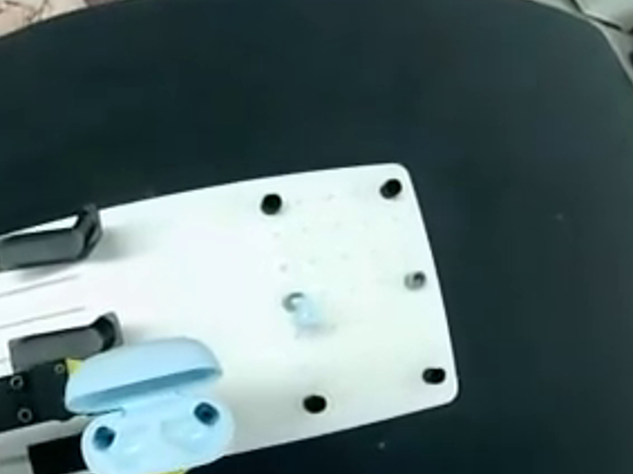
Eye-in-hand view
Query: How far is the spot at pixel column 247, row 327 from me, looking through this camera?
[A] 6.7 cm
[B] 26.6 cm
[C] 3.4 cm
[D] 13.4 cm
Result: B
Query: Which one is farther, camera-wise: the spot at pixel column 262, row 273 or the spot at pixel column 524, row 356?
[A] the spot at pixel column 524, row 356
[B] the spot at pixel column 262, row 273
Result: A
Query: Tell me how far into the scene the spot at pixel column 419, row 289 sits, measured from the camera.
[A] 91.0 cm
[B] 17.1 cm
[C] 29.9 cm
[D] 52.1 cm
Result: C
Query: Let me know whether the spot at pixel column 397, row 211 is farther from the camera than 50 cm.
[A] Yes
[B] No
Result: B
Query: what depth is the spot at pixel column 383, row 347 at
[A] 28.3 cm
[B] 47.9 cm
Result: A
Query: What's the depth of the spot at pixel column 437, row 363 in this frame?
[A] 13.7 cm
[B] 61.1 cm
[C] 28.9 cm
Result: C
